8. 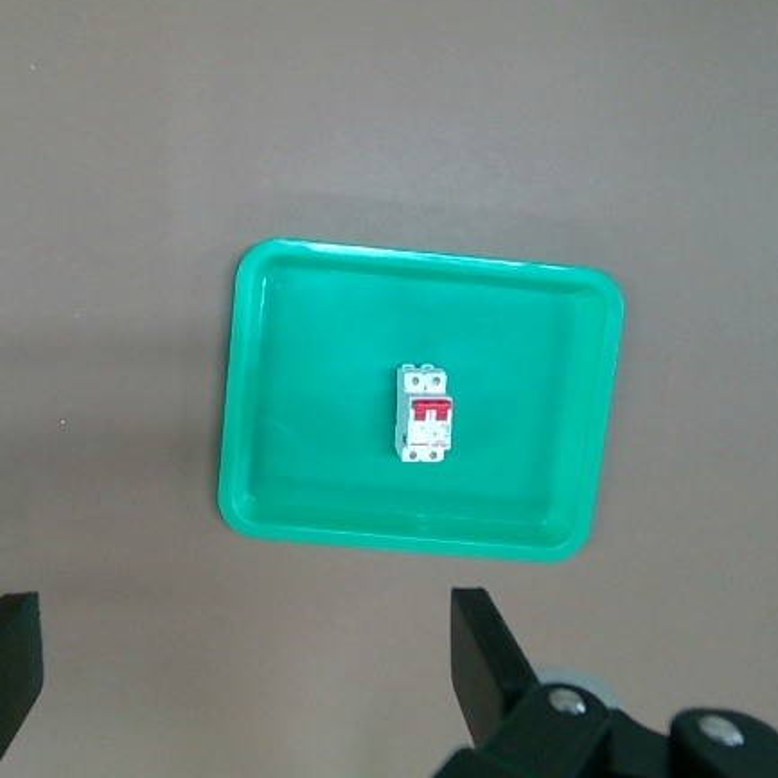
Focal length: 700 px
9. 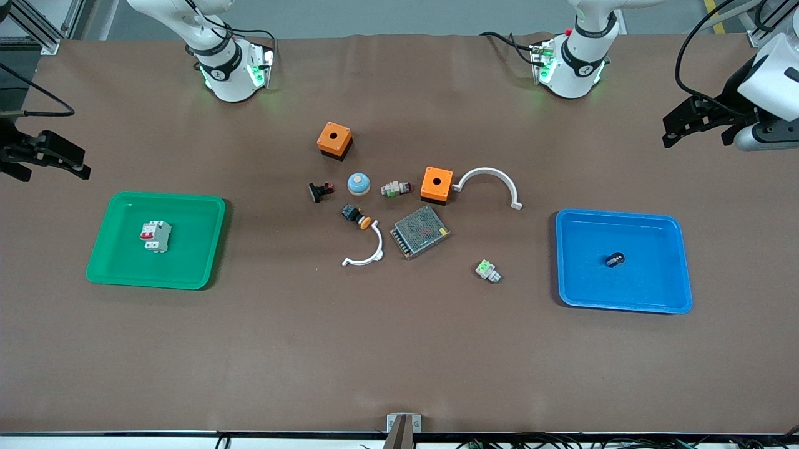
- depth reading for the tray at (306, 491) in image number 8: 0.638 m
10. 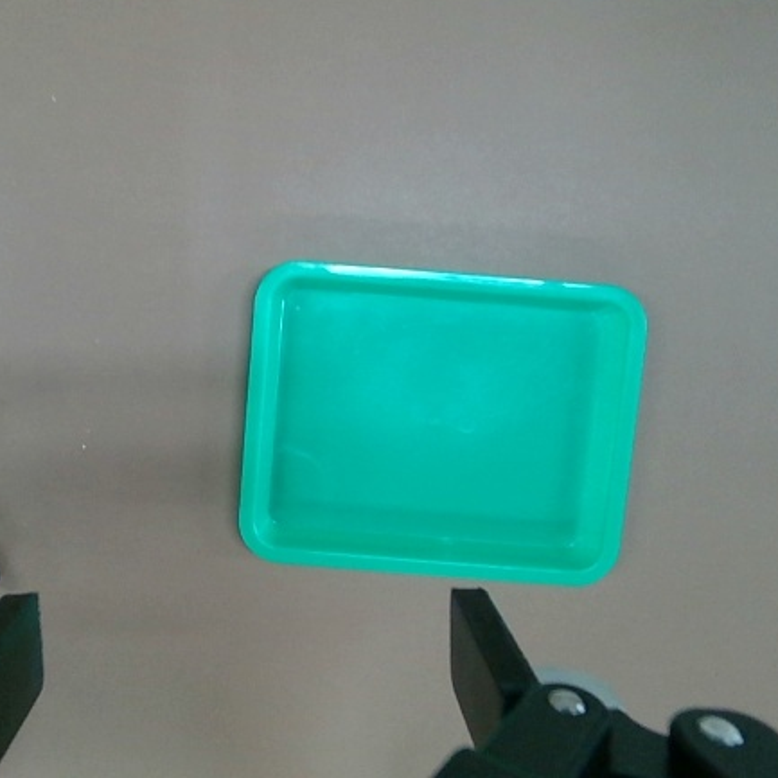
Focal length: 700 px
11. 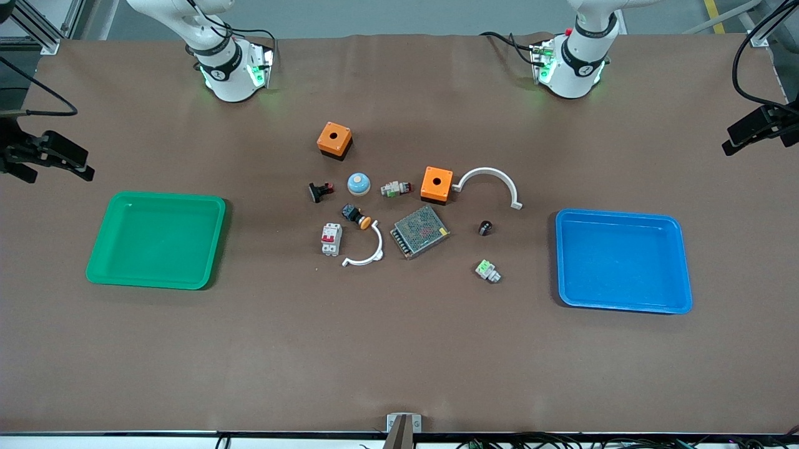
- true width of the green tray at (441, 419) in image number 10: 0.338 m
